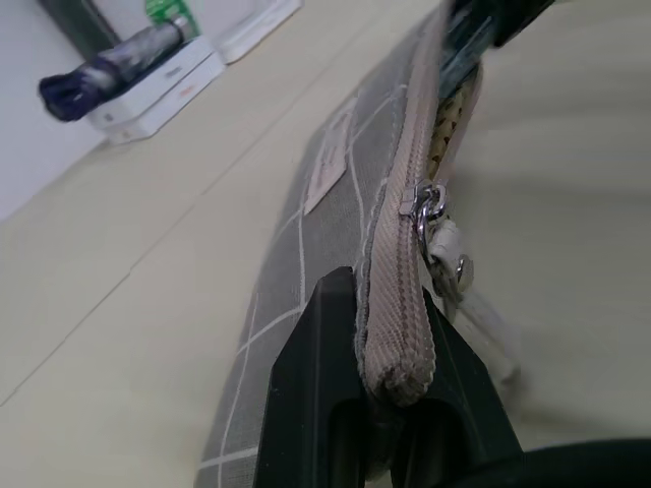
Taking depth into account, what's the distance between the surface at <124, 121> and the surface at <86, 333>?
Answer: Around 33.1 cm.
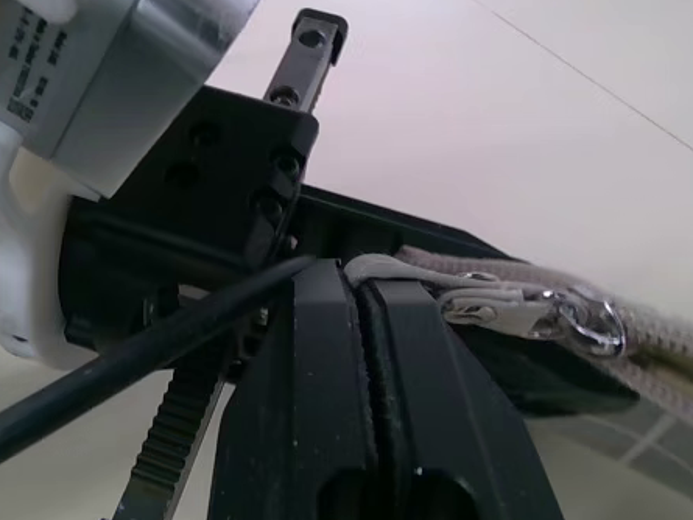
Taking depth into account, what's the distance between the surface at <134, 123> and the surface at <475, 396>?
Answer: Around 5.0 cm.
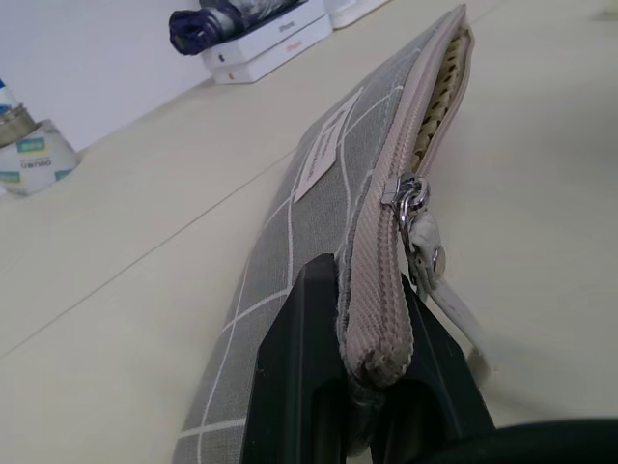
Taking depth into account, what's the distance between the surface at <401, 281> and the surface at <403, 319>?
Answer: Around 0.9 cm.
